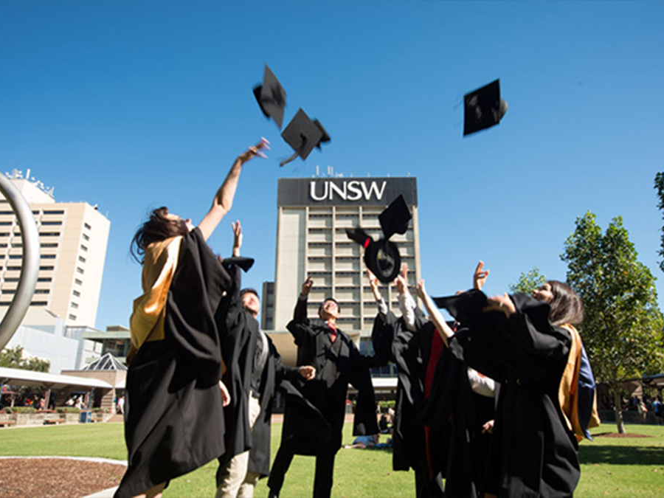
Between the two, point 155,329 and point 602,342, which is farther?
point 602,342

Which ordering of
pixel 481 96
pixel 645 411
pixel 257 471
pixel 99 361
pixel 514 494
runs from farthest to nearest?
pixel 99 361
pixel 645 411
pixel 481 96
pixel 257 471
pixel 514 494

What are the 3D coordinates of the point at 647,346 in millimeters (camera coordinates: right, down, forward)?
(13370, 4129, 19292)

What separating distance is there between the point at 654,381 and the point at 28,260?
4159 centimetres

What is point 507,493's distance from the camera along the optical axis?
8.57ft

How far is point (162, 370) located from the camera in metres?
2.37

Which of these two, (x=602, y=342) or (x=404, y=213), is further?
(x=602, y=342)

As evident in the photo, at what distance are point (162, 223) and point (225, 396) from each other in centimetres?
118

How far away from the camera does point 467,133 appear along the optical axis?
542cm

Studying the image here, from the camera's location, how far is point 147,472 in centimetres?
223

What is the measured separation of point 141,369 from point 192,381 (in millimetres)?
260

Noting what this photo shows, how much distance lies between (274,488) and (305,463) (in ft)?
14.9

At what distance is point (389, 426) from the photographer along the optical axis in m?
18.6

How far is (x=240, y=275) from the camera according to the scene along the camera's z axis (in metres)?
2.93

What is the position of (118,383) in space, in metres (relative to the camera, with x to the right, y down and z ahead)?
(-18.81, 11.85, 41.50)

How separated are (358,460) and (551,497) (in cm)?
696

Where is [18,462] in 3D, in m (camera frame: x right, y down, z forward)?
(-5.45, 3.73, 8.25)

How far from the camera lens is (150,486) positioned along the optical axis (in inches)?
87.1

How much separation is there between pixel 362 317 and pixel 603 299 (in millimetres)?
60006

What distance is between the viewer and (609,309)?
65.9ft

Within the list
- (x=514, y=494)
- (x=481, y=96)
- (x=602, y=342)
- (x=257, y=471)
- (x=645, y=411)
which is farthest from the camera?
(x=645, y=411)

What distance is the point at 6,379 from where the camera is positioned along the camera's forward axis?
28198 mm

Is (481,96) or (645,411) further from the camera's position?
(645,411)
